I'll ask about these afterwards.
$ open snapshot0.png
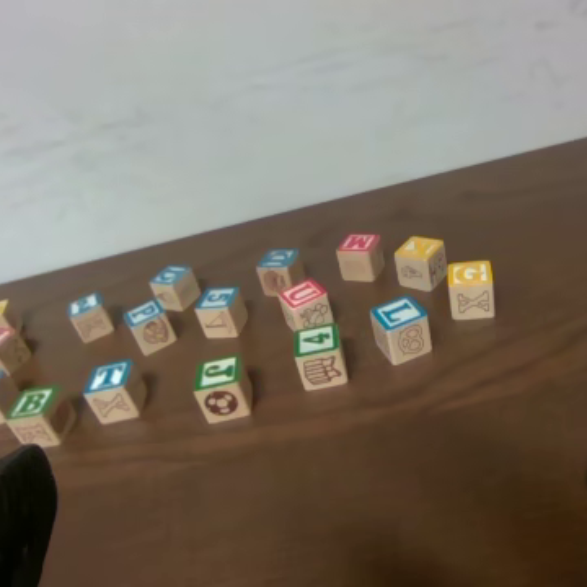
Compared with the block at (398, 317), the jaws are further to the left in the image.
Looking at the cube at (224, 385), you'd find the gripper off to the right in this shot.
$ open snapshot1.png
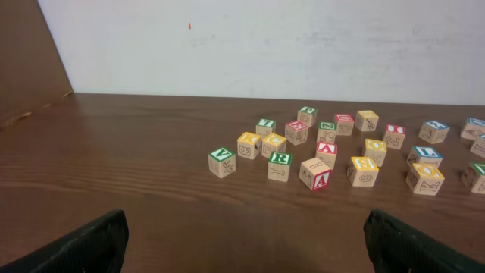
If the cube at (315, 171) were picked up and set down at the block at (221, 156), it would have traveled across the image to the left.
